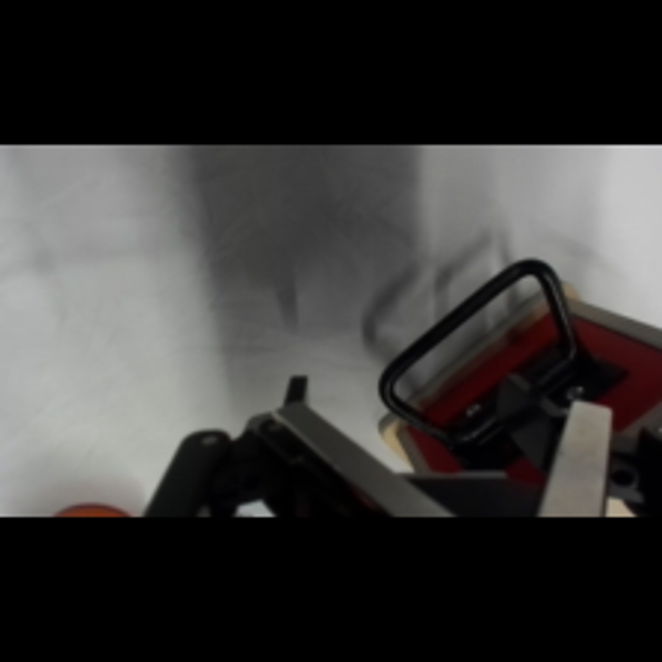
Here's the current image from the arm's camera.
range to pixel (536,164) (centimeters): 19.6
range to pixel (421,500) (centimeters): 7.3
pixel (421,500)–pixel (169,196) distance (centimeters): 16.9
